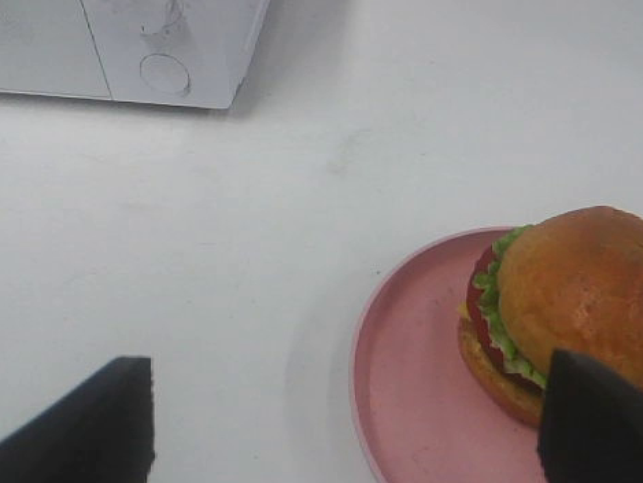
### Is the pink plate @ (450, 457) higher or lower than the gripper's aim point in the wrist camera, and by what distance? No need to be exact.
Down by 168 mm

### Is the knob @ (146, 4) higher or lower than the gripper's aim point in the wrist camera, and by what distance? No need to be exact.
Up by 47 mm

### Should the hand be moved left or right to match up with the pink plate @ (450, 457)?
Right

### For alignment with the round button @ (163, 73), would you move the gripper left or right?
Left

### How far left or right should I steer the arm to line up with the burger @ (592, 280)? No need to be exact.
Right by 113 mm

